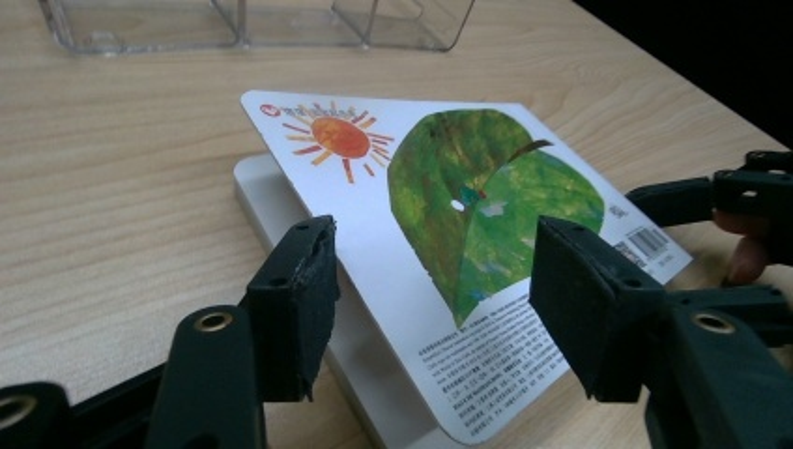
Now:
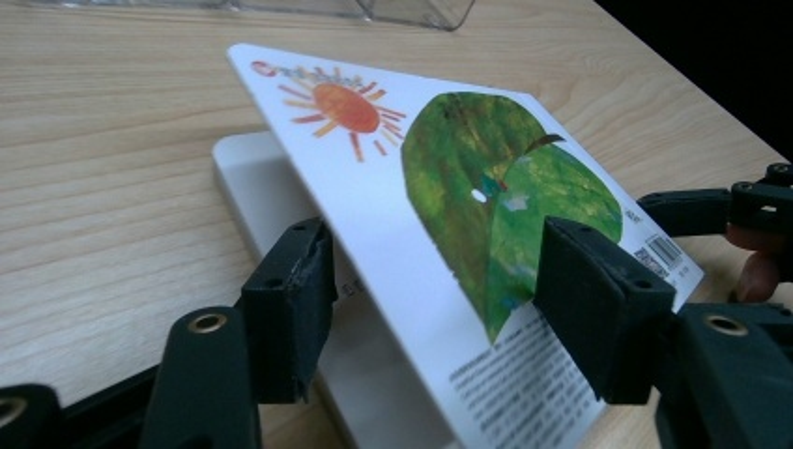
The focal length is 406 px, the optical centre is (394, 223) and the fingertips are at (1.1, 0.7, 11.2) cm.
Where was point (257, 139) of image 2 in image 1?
[269, 159]
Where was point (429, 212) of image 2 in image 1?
[410, 222]
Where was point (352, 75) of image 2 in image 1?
[346, 107]
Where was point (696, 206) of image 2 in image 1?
[681, 196]
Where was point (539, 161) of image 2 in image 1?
[522, 168]
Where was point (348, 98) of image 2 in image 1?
[342, 128]
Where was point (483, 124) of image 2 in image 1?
[468, 139]
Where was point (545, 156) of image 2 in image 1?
[528, 162]
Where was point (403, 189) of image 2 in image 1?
[387, 204]
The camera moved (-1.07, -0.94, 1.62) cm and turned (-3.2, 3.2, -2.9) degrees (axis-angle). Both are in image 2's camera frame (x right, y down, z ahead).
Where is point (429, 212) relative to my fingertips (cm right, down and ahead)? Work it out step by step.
Same point in image 1: (410, 222)
Lens distortion: small
Without the rotation = (410, 222) rotated by (3.2, -3.2, 2.9) degrees = (388, 200)
Disparity in x = 388 - 429 = -41 px
Pixels from centre = 388 - 394 = -6 px
Depth = (focal length * move right - pixels from centre * move ahead) / disparity = (406 * (-1.07) - (-6) * 1.62) / (-41) = (-434.42 - (-9.72)) / (-41) = -424.7 / (-41) = 10.4 cm
Right of the camera = (x - centre x) * depth / focal length = (429 - 394) * 10.4 / 406 = 0.9 cm
Down from the camera = (y - centre y) * depth / focal length = (212 - 223) * 10.4 / 406 = -0.3 cm
Offset = (right, down, depth) - fingertips = (0.9, -0.3, 10.4) - (1.1, 0.7, 11.2) = (-0.2, -1.0, -0.8) cm
Between the fingers? maybe
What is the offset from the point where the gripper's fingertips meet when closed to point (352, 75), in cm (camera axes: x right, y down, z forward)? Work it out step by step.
Same point in image 1: (346, 107)
Lens distortion: small
Without the rotation = (346, 107) rotated by (3.2, -3.2, 2.9) degrees = (328, 78)
Disparity in x = 328 - 352 = -24 px
Pixels from centre = 328 - 394 = -66 px
Depth = (focal length * move right - pixels from centre * move ahead) / disparity = (406 * (-1.07) - (-66) * 1.62) / (-24) = (-434.42 - (-106.92)) / (-24) = -327.5 / (-24) = 13.6 cm
Right of the camera = (x - centre x) * depth / focal length = (352 - 394) * 13.6 / 406 = -1.4 cm
Down from the camera = (y - centre y) * depth / focal length = (75 - 223) * 13.6 / 406 = -5.0 cm
Offset = (right, down, depth) - fingertips = (-1.4, -5.0, 13.6) - (1.1, 0.7, 11.2) = (-2.5, -5.7, 2.4) cm
Between the fingers? no
